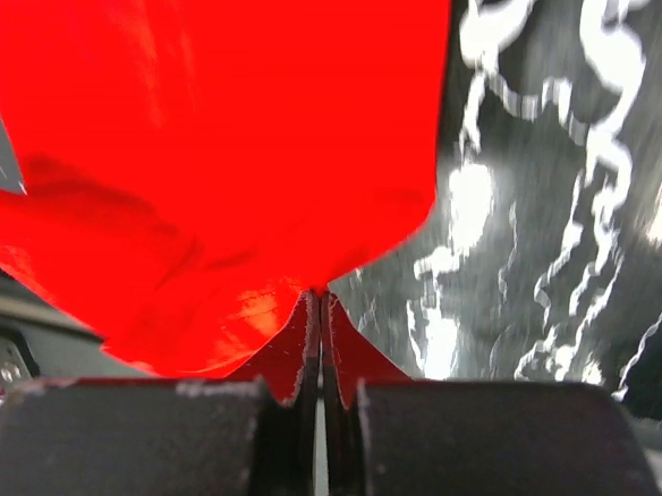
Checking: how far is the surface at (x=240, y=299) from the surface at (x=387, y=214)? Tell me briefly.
Estimated: 82 millimetres.
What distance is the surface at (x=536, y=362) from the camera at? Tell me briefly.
230 millimetres.
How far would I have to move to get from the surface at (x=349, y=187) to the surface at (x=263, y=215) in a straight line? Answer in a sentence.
That's roughly 46 millimetres.
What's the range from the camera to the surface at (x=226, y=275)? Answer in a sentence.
The camera is 225 millimetres from the surface at (x=226, y=275).
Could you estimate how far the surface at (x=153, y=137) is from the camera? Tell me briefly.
Close to 218 millimetres.
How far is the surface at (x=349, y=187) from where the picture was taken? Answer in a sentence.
It's about 199 millimetres away.
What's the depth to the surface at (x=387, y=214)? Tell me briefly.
Close to 199 millimetres.
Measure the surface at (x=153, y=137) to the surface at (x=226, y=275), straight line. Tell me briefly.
Around 77 millimetres.
